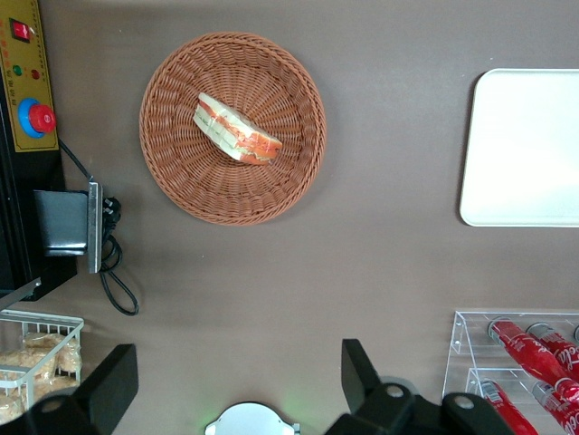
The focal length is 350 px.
[request] Comparing the round basket at pixel <173, 173> with the sandwich at pixel <235, 130>, which is smaller in real life?
[reply] the sandwich
[request] If the round basket at pixel <173, 173> marks the destination, how far should the sandwich at pixel <235, 130> travel left/right, up/down and forward/back as the camera sees it?
[reply] left 12.0 centimetres, then down 4.6 centimetres, then forward 10.1 centimetres
